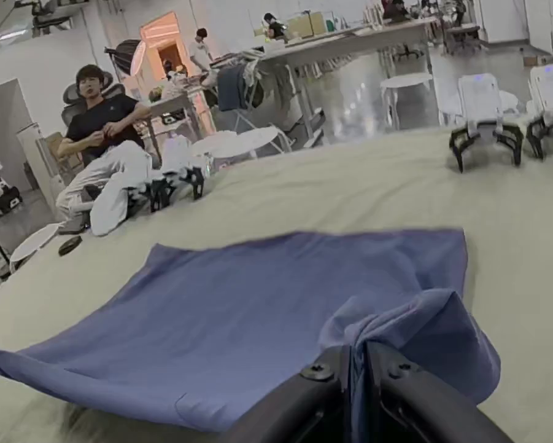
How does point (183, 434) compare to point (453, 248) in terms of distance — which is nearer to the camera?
point (183, 434)

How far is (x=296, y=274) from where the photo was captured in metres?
0.514

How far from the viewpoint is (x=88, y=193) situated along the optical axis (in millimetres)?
1216

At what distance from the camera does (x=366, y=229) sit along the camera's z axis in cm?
58.3

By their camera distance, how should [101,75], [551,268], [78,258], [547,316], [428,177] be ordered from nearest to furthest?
1. [547,316]
2. [551,268]
3. [428,177]
4. [78,258]
5. [101,75]

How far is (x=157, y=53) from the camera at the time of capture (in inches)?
273.30

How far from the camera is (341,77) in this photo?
5385 mm

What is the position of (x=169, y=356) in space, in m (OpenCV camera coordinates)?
(-0.143, 0.170, 0.420)

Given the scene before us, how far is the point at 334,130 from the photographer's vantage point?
3.047 metres

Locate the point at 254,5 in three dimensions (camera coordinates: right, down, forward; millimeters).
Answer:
(-723, -4720, 6823)

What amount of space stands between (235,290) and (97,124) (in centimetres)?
208.5

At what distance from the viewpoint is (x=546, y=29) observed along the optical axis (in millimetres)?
2873

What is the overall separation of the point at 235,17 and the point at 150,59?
2067 mm

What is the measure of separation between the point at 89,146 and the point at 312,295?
6.906 feet

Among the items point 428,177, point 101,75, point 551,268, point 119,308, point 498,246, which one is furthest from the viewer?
point 101,75

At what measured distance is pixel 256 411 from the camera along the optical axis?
0.244 feet

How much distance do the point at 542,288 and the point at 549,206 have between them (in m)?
0.196

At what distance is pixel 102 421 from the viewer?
0.407 metres

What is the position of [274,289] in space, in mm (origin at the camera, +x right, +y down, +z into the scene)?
(-5, 97, 497)

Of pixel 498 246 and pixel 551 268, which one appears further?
pixel 498 246

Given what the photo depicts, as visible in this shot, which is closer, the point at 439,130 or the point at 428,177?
the point at 428,177

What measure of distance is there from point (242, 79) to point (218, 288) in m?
2.018

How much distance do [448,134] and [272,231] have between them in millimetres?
528
